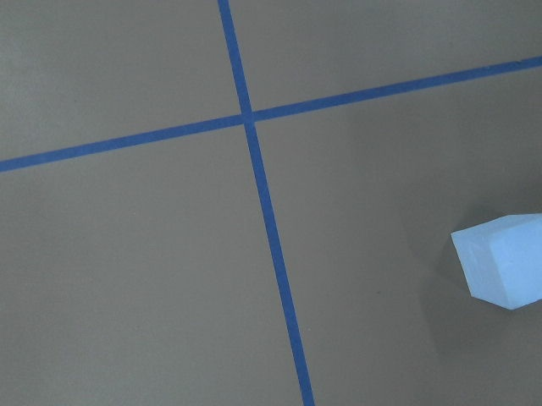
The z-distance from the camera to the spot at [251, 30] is 36 cm.
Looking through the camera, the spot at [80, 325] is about 35 cm away.
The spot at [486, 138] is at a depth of 37 cm.
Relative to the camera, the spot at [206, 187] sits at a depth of 36 cm.
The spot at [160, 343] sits 35 cm from the camera.
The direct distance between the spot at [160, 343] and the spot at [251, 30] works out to 30 cm.
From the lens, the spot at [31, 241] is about 35 cm away.
